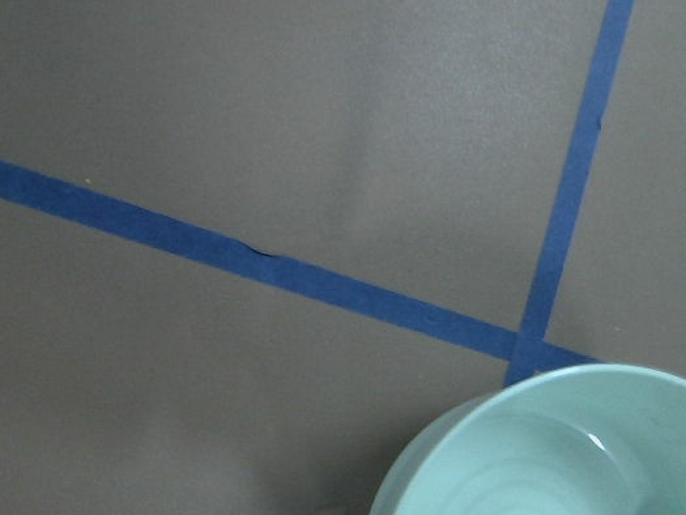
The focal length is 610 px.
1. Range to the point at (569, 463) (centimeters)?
Maybe 19.7cm.
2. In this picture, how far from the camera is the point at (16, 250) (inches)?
6.5in, roughly.
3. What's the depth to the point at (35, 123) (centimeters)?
16.7cm from the camera.
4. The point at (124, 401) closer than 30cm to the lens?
Yes
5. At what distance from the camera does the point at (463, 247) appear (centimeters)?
Estimated at 19.8cm.
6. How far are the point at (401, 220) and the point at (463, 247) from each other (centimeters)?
About 2.3cm.
